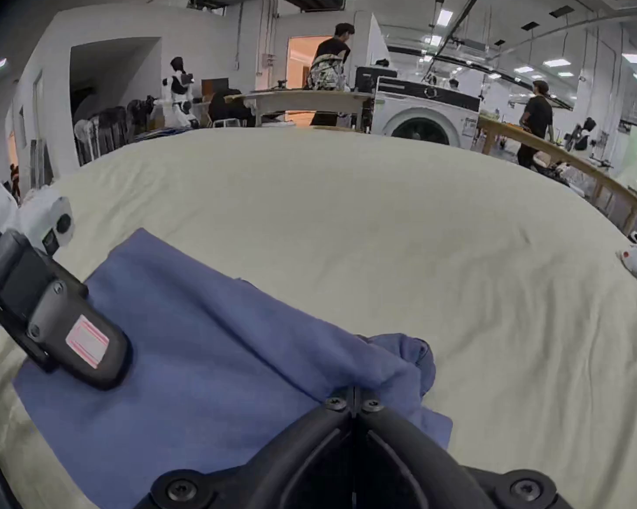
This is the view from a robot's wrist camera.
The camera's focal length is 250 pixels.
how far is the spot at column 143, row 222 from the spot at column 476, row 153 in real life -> Looks like 103.2 cm.
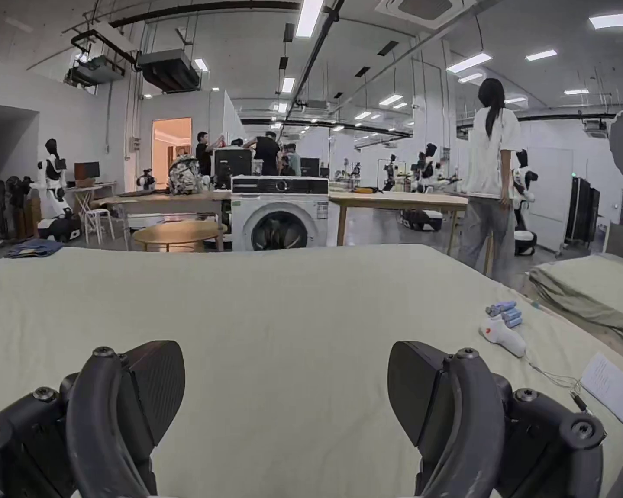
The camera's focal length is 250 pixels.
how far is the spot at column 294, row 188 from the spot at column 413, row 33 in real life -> Looks like 726.6 cm.
